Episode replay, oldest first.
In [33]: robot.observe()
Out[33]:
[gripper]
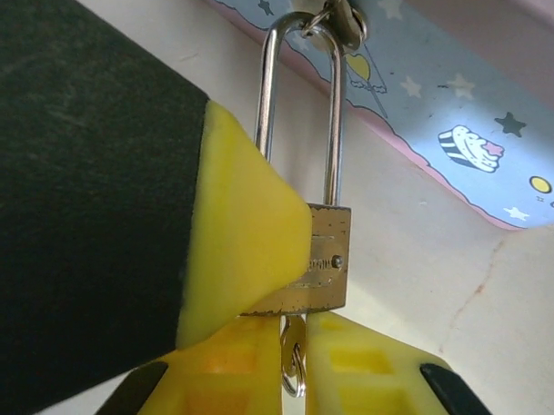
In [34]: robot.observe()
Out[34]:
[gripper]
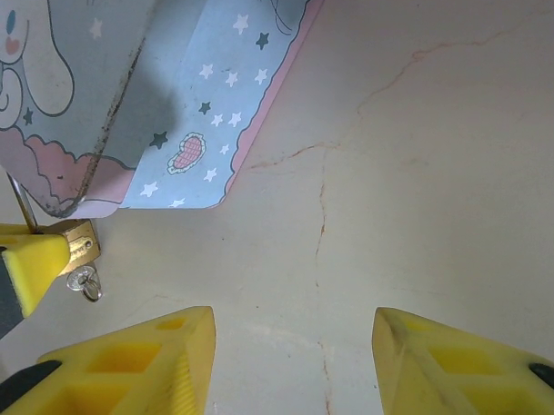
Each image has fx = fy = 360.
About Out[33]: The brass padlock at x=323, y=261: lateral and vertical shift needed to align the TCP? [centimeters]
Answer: right 0.7 centimetres, then up 2.2 centimetres
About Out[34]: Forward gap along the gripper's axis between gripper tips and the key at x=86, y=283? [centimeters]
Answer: 10.0 centimetres
